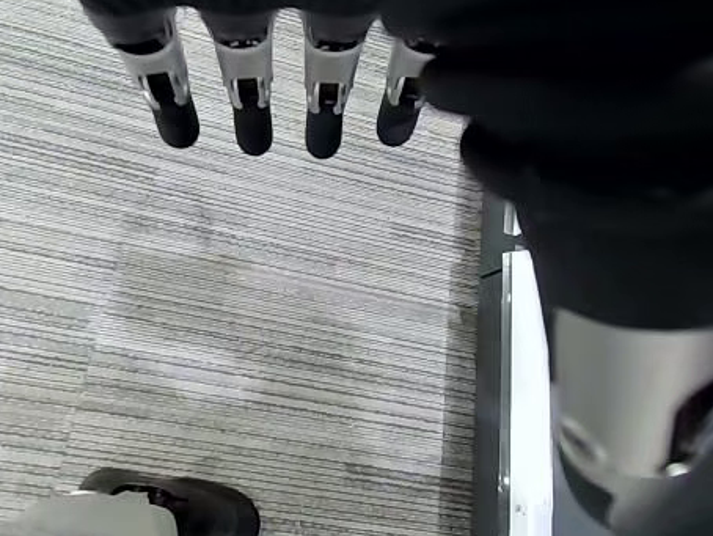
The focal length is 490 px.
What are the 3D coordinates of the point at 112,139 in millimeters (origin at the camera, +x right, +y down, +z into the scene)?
(-311, -164, 602)

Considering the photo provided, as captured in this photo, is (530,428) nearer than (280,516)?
Yes

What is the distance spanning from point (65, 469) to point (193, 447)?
0.435 feet

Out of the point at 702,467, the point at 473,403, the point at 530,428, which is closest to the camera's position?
the point at 530,428

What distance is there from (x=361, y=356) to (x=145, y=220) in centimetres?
32.0

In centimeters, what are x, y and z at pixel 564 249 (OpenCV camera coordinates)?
(2.1, -0.2, 5.1)

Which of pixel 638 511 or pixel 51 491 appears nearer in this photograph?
pixel 638 511

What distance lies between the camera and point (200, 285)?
59.3cm

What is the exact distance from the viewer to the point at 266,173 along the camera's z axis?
0.651 m

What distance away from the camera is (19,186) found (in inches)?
21.97

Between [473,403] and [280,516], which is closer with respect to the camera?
[280,516]

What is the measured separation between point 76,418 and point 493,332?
1.554ft

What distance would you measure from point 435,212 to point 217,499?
1.509 feet

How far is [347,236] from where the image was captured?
66.3 centimetres

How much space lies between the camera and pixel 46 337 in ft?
1.745

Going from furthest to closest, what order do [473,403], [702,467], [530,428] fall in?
[473,403] → [702,467] → [530,428]

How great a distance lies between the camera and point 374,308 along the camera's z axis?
651 mm

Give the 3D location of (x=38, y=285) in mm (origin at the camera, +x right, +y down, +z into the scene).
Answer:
(-364, 20, 541)

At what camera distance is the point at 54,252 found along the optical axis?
553mm

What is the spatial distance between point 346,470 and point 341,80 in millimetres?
536

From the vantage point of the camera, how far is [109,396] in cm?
53.7

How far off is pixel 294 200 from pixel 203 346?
223mm

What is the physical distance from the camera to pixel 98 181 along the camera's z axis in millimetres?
585
